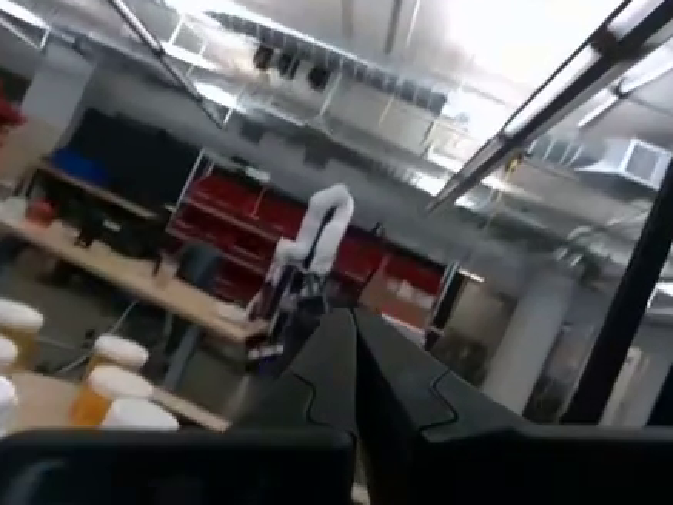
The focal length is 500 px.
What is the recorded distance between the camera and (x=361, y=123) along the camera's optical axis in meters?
4.91

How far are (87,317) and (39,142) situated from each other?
2.00 metres

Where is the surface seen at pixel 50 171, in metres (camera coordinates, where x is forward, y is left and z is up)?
(4.521, 2.695, 0.760)

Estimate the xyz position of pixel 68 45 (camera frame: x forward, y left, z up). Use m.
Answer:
(4.908, 2.741, 2.117)

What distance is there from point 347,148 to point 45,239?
3.06 meters

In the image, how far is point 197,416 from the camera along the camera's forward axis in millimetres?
900

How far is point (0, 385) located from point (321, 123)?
4849 mm

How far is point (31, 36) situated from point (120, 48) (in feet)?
3.13

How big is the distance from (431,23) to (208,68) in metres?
2.33

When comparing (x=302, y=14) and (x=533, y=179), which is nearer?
(x=302, y=14)

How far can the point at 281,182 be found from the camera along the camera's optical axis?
4.93 m

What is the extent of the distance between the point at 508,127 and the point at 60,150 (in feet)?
13.43

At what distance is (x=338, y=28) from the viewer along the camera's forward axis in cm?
420.7

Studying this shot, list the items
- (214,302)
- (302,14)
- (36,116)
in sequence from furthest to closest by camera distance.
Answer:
(36,116) → (302,14) → (214,302)

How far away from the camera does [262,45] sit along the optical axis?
4.63m

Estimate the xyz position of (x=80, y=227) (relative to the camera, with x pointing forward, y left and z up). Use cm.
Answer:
(285.4, 151.0, 15.0)

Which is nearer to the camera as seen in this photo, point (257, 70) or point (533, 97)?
point (533, 97)

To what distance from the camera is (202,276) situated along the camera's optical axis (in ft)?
11.50

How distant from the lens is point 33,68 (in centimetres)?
486.1

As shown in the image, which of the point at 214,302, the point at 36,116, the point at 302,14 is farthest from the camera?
the point at 36,116

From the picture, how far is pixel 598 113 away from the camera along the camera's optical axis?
4.13m

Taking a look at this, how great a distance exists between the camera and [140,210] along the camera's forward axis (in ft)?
14.87
